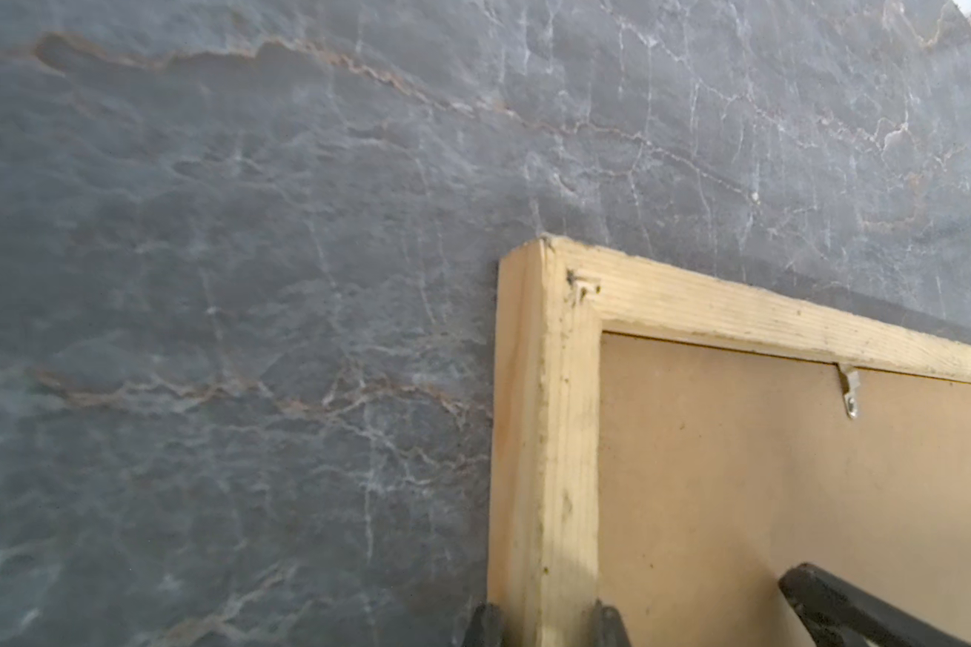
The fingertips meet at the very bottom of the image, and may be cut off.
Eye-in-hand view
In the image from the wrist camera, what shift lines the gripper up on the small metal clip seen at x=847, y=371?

103 mm to the right, then 4 mm up

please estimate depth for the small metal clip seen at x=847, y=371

170 mm

